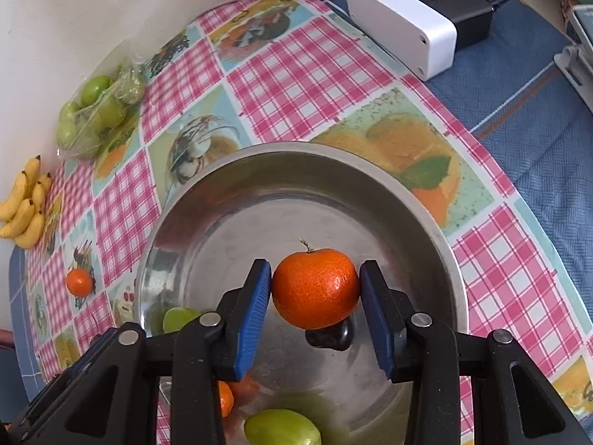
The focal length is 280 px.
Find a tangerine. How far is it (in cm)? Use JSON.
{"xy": [315, 286], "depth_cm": 10.5}
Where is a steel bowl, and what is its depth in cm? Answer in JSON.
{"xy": [250, 205], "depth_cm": 20.8}
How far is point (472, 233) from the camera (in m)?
0.155
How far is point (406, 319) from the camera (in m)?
0.077
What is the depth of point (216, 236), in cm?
21.3
